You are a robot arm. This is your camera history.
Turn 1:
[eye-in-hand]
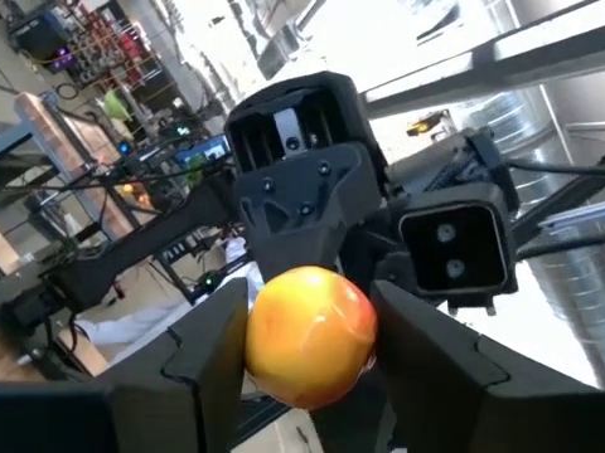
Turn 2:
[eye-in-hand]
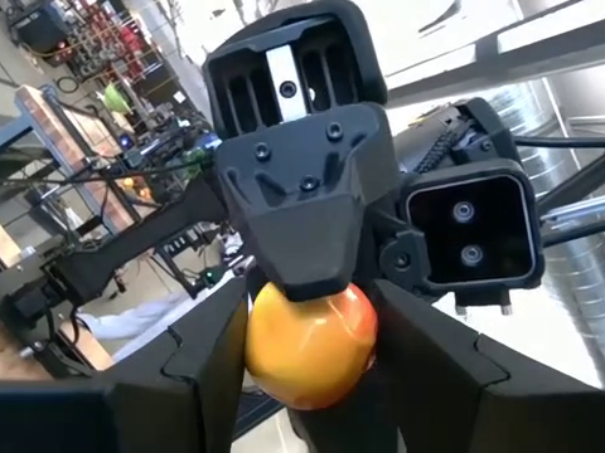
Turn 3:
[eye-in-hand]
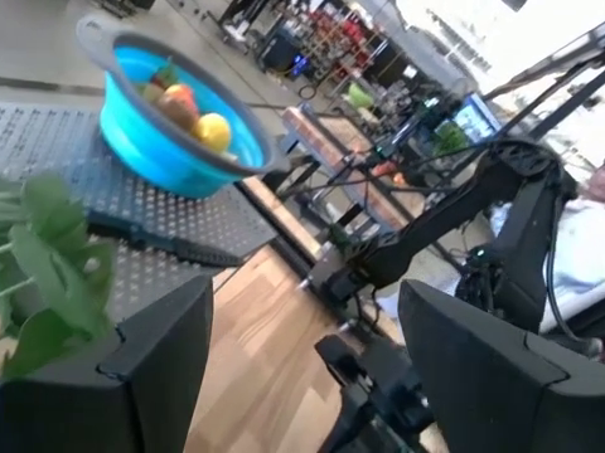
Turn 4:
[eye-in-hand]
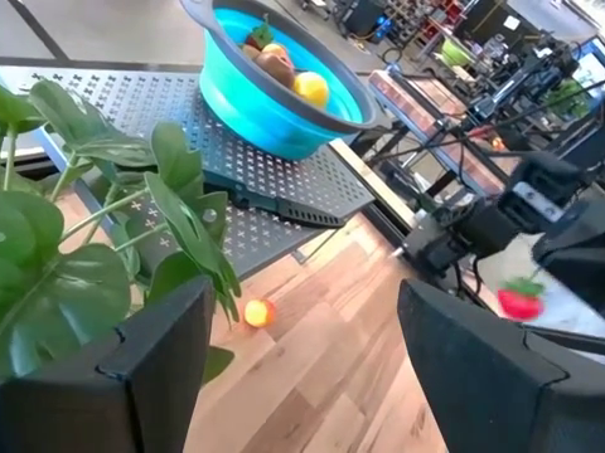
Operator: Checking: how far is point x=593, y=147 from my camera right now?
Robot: 579 mm
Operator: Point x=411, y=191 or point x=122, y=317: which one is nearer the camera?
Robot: point x=122, y=317
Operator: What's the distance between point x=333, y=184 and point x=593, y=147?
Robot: 380 mm
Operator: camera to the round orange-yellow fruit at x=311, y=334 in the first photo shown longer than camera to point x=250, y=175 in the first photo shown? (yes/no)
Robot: no
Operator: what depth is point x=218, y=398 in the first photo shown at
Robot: 68 mm
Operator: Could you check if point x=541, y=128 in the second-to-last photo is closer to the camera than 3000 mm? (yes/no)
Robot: yes
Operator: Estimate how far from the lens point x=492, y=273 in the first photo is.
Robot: 198 mm
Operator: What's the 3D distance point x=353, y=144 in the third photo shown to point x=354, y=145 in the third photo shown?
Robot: 28 mm
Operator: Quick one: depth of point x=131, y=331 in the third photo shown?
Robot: 70 mm
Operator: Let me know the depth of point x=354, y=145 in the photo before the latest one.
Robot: 2102 mm
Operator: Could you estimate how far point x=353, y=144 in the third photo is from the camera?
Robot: 2127 mm
